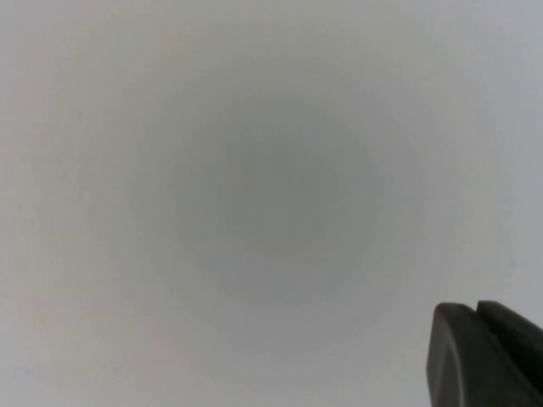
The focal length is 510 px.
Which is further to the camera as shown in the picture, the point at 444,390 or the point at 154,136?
the point at 154,136

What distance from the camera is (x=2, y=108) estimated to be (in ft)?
0.908

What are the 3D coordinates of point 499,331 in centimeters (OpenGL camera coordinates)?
(4.2, -2.3, -9.8)

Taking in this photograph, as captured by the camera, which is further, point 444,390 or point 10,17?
point 10,17

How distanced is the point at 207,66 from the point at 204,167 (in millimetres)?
57

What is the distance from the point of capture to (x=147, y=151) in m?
0.294

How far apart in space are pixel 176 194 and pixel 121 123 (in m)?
0.049

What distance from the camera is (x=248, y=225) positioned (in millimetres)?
302

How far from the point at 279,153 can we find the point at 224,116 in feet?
0.126

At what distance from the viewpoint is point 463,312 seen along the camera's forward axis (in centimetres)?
10.6

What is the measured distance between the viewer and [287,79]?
0.982 feet

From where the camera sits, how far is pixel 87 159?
290 millimetres

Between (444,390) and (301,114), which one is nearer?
(444,390)

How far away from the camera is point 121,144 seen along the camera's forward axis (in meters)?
0.292

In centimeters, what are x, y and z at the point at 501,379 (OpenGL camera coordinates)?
(3.6, -2.7, -8.1)

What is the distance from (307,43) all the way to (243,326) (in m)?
0.167

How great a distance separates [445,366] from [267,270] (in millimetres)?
204

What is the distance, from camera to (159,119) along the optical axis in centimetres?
29.4

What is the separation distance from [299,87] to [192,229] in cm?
10.3

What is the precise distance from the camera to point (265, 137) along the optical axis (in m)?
0.302

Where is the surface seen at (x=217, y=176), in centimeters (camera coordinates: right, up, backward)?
(-3.3, 1.9, -30.0)
